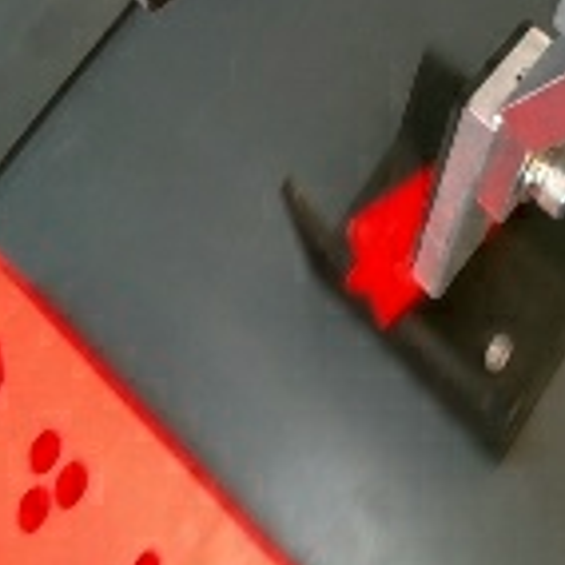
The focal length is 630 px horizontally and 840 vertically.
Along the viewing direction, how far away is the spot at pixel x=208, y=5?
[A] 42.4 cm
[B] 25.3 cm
[A]
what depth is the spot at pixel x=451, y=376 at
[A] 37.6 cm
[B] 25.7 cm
[B]
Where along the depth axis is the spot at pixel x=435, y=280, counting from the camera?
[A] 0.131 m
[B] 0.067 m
[A]
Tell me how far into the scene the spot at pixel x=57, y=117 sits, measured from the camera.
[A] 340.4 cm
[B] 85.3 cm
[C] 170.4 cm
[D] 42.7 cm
[D]
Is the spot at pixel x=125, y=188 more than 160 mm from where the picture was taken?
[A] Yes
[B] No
[A]
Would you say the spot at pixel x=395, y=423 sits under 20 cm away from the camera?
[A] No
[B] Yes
[A]
